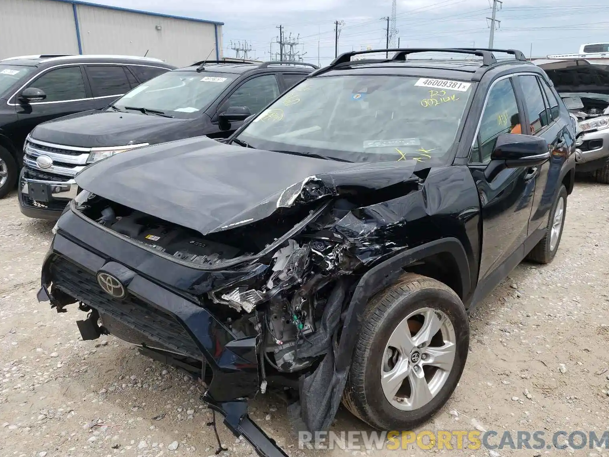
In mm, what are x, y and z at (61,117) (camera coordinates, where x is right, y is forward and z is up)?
(-3007, 5884, 1369)

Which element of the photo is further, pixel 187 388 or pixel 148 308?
pixel 187 388

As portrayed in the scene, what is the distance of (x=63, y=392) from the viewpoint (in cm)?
274

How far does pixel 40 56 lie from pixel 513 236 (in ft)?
24.8

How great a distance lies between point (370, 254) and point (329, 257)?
0.65 feet

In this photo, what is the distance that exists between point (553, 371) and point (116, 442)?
2602 millimetres

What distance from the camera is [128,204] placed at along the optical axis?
2302 millimetres

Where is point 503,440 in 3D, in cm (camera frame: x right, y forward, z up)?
(102, 243, -109)

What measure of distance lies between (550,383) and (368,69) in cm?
241

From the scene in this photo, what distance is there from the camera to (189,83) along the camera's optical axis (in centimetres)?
618

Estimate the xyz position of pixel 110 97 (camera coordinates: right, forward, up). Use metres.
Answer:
(-2.97, 7.25, 2.00)

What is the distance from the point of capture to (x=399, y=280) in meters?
2.30

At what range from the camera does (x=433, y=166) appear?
2.60 meters

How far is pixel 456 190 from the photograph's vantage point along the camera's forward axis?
252 centimetres

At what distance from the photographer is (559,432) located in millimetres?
2487

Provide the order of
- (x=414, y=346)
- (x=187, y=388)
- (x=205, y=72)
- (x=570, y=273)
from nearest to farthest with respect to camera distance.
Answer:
(x=414, y=346) < (x=187, y=388) < (x=570, y=273) < (x=205, y=72)

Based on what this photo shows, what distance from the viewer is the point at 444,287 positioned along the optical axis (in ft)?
7.96

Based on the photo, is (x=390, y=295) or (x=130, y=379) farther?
(x=130, y=379)

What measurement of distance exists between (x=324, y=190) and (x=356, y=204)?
0.20 m

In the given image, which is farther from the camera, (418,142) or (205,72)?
(205,72)

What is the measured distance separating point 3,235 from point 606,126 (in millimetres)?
8667

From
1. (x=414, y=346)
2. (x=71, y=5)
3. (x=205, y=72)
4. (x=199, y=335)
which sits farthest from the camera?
(x=71, y=5)

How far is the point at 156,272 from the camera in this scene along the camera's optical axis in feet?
6.75
